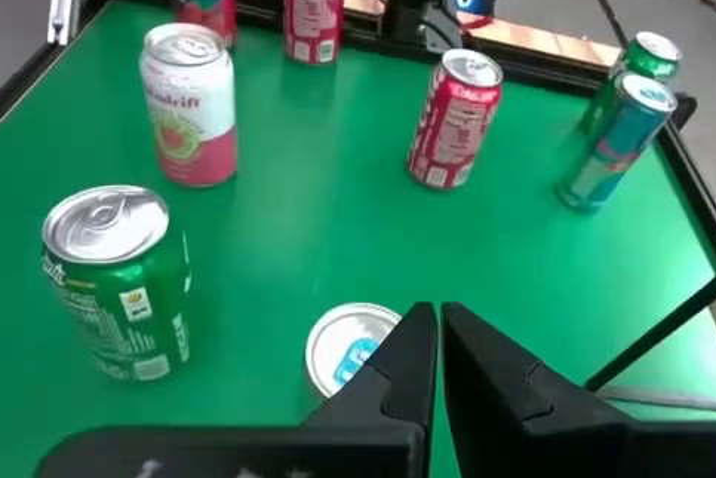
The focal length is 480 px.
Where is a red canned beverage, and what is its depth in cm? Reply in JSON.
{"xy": [312, 3], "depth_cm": 51.3}
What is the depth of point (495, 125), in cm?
58.4
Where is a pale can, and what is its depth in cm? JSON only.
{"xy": [184, 60], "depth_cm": 33.4}
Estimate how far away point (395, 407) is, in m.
0.062
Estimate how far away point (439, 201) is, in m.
0.480
